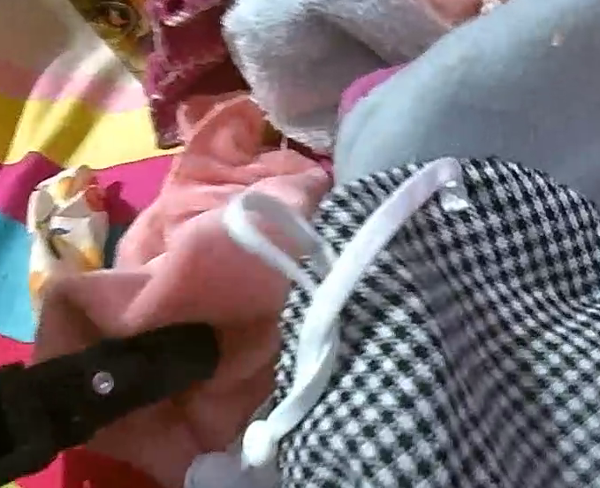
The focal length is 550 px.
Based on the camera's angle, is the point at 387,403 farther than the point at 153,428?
No

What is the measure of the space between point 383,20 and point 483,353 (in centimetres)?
11.7

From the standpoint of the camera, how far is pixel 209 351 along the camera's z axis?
0.138 m

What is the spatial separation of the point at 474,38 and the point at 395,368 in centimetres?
7.5

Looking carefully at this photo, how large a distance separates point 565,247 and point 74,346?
12.2cm

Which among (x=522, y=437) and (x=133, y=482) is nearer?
(x=522, y=437)

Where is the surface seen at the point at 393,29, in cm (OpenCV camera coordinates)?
(2.6, -7.1, 16.8)

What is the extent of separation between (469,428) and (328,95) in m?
0.129

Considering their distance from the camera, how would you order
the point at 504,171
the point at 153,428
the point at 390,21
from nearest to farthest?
the point at 504,171 < the point at 153,428 < the point at 390,21

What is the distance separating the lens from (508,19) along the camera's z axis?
11.0cm

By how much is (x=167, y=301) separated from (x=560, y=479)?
3.82 inches

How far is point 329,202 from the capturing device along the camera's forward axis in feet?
0.357

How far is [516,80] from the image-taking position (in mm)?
111

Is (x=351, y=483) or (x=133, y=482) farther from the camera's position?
(x=133, y=482)

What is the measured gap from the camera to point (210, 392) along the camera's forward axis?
0.145m

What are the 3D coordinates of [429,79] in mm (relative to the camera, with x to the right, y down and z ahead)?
(26, -37, 114)

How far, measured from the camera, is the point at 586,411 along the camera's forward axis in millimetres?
89

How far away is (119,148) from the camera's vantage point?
317 millimetres

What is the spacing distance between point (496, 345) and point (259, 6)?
128 millimetres

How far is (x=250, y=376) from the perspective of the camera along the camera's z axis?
0.475 feet

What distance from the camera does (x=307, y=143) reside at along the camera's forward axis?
201mm

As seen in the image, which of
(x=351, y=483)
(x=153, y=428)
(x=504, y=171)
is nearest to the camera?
(x=351, y=483)

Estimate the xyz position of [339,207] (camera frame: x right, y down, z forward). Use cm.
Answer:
(0.8, -0.7, 10.7)
